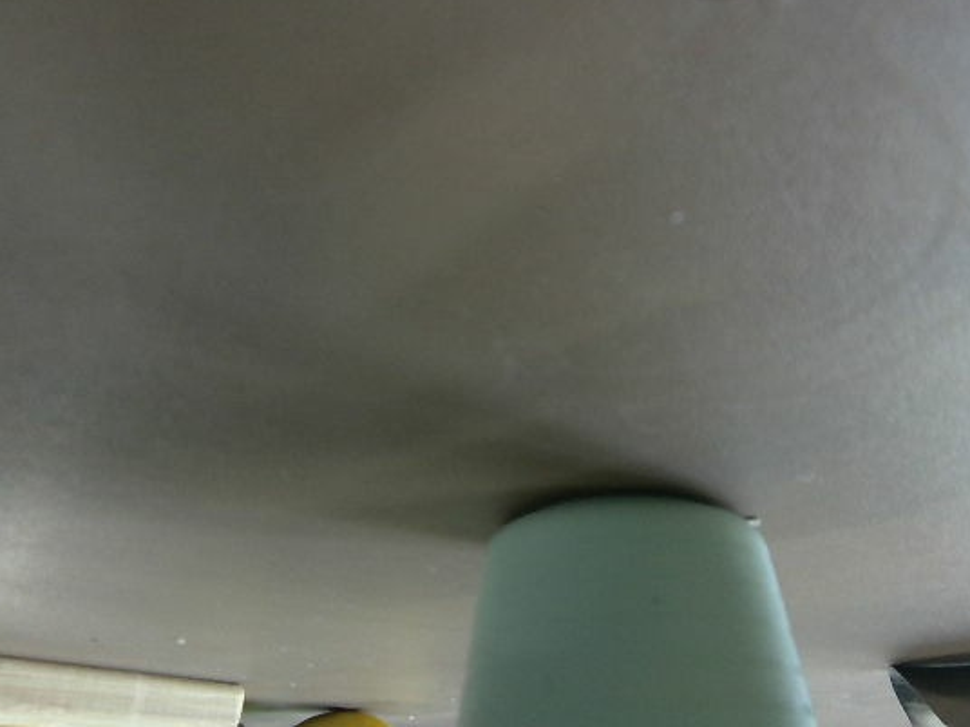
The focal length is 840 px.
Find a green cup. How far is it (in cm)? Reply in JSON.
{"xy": [632, 619], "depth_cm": 13.6}
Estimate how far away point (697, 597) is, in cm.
14.1
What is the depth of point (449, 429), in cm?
13.0
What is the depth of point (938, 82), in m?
0.070
